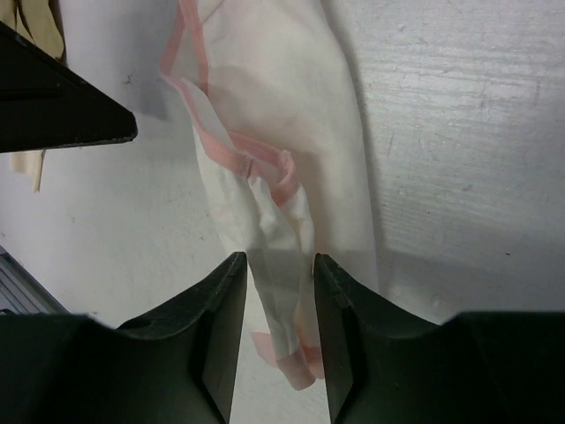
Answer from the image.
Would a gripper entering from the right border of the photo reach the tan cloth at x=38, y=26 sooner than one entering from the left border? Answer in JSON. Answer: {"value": "no"}
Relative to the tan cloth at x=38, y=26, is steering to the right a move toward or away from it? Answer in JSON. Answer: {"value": "away from"}
